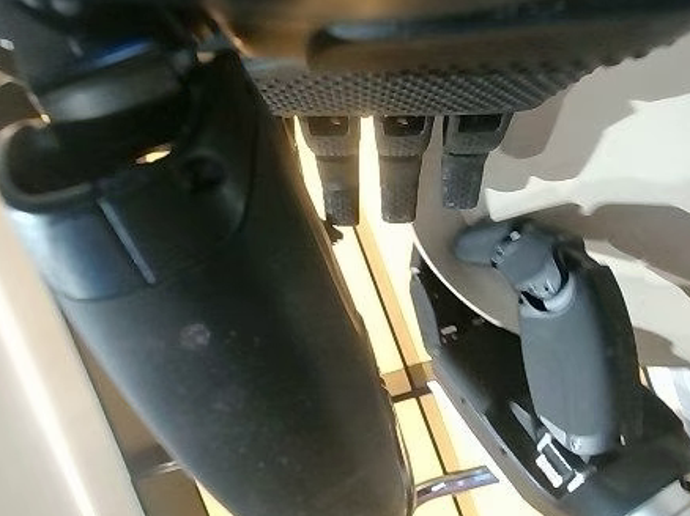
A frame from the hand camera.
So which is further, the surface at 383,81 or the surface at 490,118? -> Looking at the surface at 383,81 and the surface at 490,118, the one further back is the surface at 490,118.
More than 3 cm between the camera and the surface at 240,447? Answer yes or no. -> yes
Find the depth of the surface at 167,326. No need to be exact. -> The camera sees the surface at 167,326 at a depth of 5 cm.
